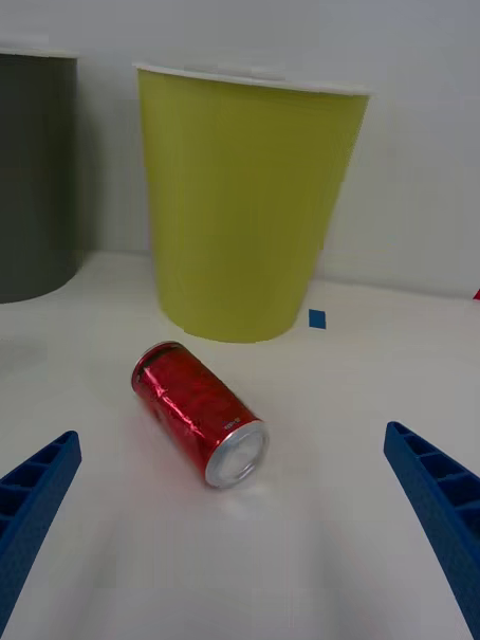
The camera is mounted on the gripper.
Find the distance between the red can at <200, 413> and the camera.
=> roughly 26 centimetres
please estimate depth for the spot at pixel <340, 369>
=> roughly 40 centimetres
How far away from the viewer does the spot at pixel <262, 471> sit?
=> roughly 29 centimetres
How far does the camera sit from the spot at pixel <298, 280>?
=> roughly 40 centimetres
Tell me how much more distant the spot at pixel <354, 290> is than the spot at pixel <284, 531>.
=> roughly 29 centimetres
Between the spot at pixel <284, 531> and the red can at <200, 413>, how far is it?
=> roughly 9 centimetres
